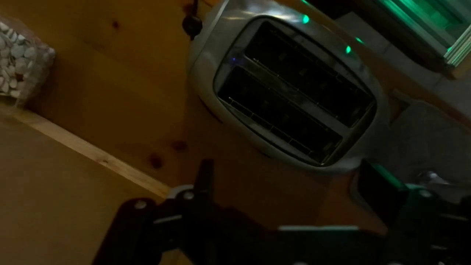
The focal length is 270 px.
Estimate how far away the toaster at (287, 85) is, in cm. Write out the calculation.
Physical size ≈ 13.9 cm
Edges: (247, 140), (329, 30)
Size in the image = sqrt((329 - 247)^2 + (140 - 30)^2) = 137 px
Distance = focal length * physical size / size in the image = 270 * 13.9 / 137 = 27.4 cm
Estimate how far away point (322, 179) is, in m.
0.490
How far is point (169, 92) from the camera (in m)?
0.455
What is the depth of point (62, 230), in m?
0.324
